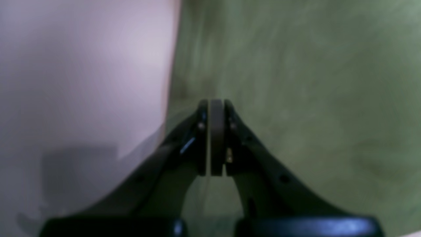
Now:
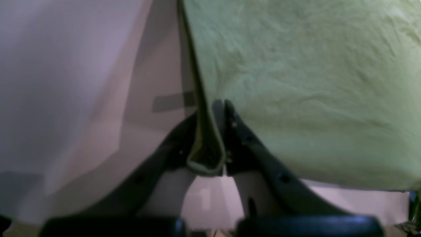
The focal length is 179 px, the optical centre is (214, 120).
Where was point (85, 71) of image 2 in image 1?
[99, 167]
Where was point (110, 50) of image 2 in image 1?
[121, 142]
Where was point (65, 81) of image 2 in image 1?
[82, 179]
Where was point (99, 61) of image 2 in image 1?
[111, 155]
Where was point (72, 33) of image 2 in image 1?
[85, 131]
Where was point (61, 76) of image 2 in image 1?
[79, 175]
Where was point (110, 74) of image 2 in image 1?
[122, 168]
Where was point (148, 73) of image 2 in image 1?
hidden
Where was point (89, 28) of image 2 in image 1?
[101, 123]
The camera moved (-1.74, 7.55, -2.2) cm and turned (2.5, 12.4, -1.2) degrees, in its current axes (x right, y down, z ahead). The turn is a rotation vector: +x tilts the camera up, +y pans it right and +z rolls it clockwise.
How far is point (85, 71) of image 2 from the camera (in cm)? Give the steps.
In image 1: (99, 167)
Lens distortion: small
Without the rotation = (99, 167) rotated by (-2.5, -12.4, 1.2) degrees = (31, 182)
Parallax in y = 182 − 71 = 111 px
Pixels from centre = 182 − 120 = 62 px
Depth = (focal length × move down − pixels from centre × move ahead) / parallax = (179 × 7.55 − 62 × (-2.2)) / 111 = (1351.45 − (-136.4)) / 111 = 1487.85 / 111 = 13.4 cm
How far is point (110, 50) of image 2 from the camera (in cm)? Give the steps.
In image 1: (121, 142)
Lens distortion: small
Without the rotation = (121, 142) rotated by (-2.5, -12.4, 1.2) degrees = (63, 151)
Parallax in y = 151 − 50 = 101 px
Pixels from centre = 151 − 120 = 31 px
Depth = (focal length × move down − pixels from centre × move ahead) / parallax = (179 × 7.55 − 31 × (-2.2)) / 101 = (1351.45 − (-68.2)) / 101 = 1419.65 / 101 = 14.1 cm
